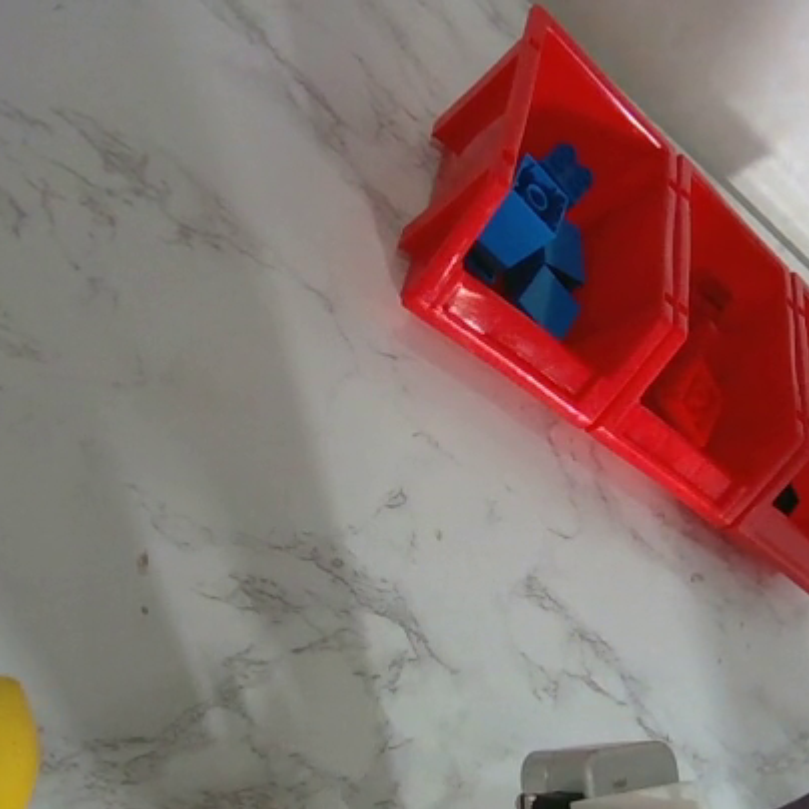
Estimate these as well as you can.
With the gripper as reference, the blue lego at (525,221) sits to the right.
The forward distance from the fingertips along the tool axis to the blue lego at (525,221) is 30.6 cm.
